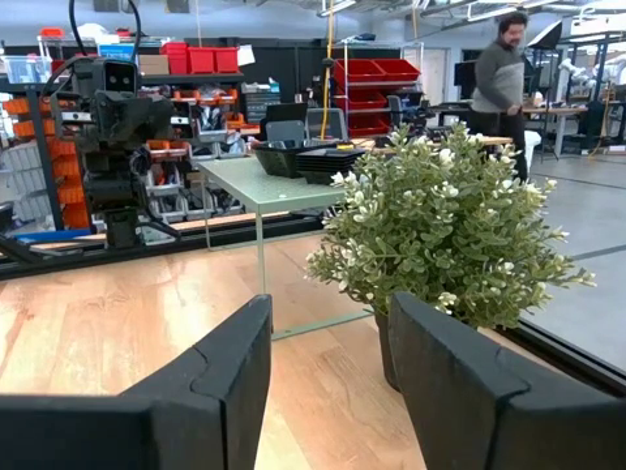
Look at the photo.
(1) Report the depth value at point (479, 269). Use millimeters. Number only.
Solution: 294
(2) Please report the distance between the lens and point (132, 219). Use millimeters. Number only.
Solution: 685
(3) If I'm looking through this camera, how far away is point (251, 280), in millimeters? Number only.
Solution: 610
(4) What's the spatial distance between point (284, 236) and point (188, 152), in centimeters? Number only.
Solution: 153.8
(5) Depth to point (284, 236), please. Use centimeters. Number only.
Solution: 80.8
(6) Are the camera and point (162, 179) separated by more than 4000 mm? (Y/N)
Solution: N
